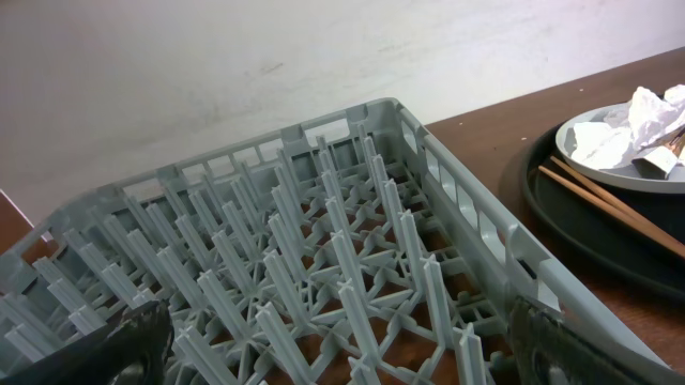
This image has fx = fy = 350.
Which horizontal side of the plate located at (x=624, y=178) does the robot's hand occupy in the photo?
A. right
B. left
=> B.
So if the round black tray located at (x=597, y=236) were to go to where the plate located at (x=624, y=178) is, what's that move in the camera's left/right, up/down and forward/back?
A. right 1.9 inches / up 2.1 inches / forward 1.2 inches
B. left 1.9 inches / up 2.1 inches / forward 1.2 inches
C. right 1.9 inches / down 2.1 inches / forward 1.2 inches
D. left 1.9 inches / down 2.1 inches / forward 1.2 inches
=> A.
